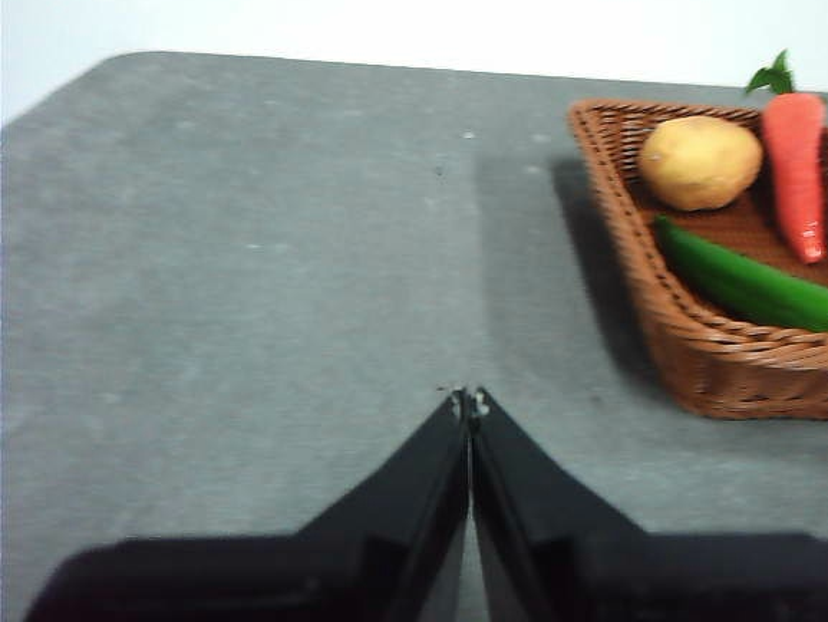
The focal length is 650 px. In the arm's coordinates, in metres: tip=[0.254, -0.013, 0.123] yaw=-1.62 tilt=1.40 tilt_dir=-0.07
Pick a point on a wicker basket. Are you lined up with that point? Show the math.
Wicker basket: pixel (746, 365)
Spot straight below the gripper: below the image
Offset right in the image ~ 0.110 m
Offset up in the image ~ 0.096 m
Image right, in the arm's axes = (cos(yaw), sin(yaw)) = (cos(-1.62), sin(-1.62)) = (-0.049, -0.999)
Image up, in the arm's axes = (-sin(yaw), cos(yaw)) = (0.999, -0.049)
Move = offset right * image right + offset up * image up = 0.110 * (-0.049, -0.999) + 0.096 * (0.999, -0.049) = (0.091, -0.115) m
New position = tip + move = (0.254, -0.013) + (0.091, -0.115) = (0.345, -0.128) m
Distance to move = sqrt(0.091**2 + (-0.115)**2) = 0.147 m
Lined up (within 0.02 m)? 0.147 >= 0.02, so no
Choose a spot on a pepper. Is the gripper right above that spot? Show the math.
Pepper: pixel (768, 288)
Spot straight below the gripper: below the image
Offset right in the image ~ 0.155 m
Offset up in the image ~ 0.177 m
Image right, in the arm's axes = (cos(yaw), sin(yaw)) = (cos(-1.62), sin(-1.62)) = (-0.049, -0.999)
Image up, in the arm's axes = (-sin(yaw), cos(yaw)) = (0.999, -0.049)
Move = offset right * image right + offset up * image up = 0.155 * (-0.049, -0.999) + 0.177 * (0.999, -0.049) = (0.169, -0.164) m
New position = tip + move = (0.254, -0.013) + (0.169, -0.164) = (0.423, -0.177) m
Distance to move = sqrt(0.169**2 + (-0.164)**2) = 0.235 m
Lined up (within 0.02 m)? 0.235 >= 0.02, so no
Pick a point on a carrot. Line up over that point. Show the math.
Carrot: pixel (797, 170)
Spot straight below the gripper: below the image
Offset right in the image ~ 0.219 m
Offset up in the image ~ 0.303 m
Image right, in the arm's axes = (cos(yaw), sin(yaw)) = (cos(-1.62), sin(-1.62)) = (-0.049, -0.999)
Image up, in the arm's axes = (-sin(yaw), cos(yaw)) = (0.999, -0.049)
Move = offset right * image right + offset up * image up = 0.219 * (-0.049, -0.999) + 0.303 * (0.999, -0.049) = (0.292, -0.234) m
New position = tip + move = (0.254, -0.013) + (0.292, -0.234) = (0.546, -0.247) m
Distance to move = sqrt(0.292**2 + (-0.234)**2) = 0.374 m
Lined up before moving (within 0.02 m)? 0.374 >= 0.02, so no
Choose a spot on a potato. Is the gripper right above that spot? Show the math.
Potato: pixel (702, 161)
Spot straight below the gripper: below the image
Offset right in the image ~ 0.151 m
Offset up in the image ~ 0.290 m
Image right, in the arm's axes = (cos(yaw), sin(yaw)) = (cos(-1.62), sin(-1.62)) = (-0.049, -0.999)
Image up, in the arm's axes = (-sin(yaw), cos(yaw)) = (0.999, -0.049)
Move = offset right * image right + offset up * image up = 0.151 * (-0.049, -0.999) + 0.290 * (0.999, -0.049) = (0.282, -0.165) m
New position = tip + move = (0.254, -0.013) + (0.282, -0.165) = (0.536, -0.178) m
Distance to move = sqrt(0.282**2 + (-0.165)**2) = 0.327 m
Lined up (within 0.02 m)? 0.327 >= 0.02, so no
